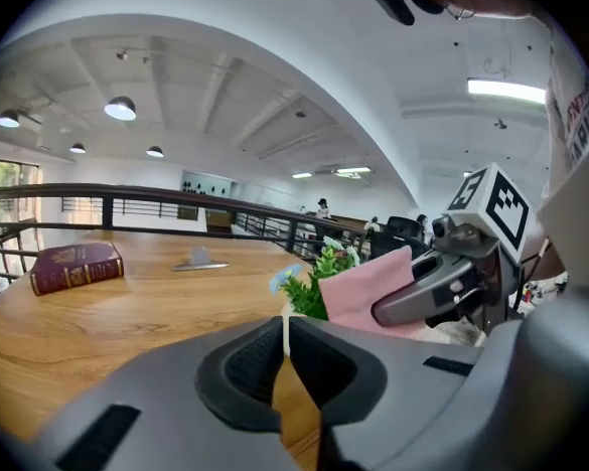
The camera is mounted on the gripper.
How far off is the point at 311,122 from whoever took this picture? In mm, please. Around 3368 millimeters.
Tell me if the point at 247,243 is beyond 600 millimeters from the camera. Yes.
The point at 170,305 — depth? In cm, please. Around 22.2 centimeters.
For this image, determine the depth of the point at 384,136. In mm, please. Around 1862 millimeters.
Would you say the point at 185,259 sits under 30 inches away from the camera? Yes.
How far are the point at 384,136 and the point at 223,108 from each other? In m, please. Around 3.984 meters.
